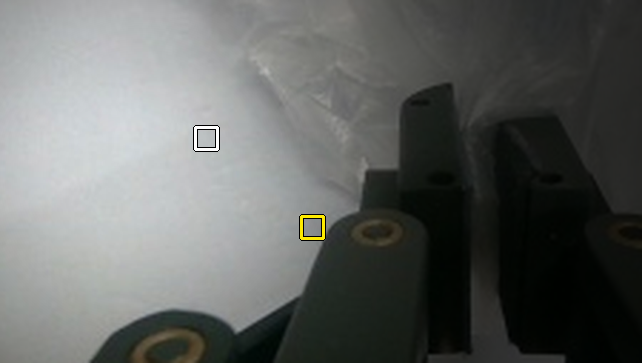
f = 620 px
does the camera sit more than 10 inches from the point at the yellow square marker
nope
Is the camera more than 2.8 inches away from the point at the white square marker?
yep
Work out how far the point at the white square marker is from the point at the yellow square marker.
around 1.1 inches
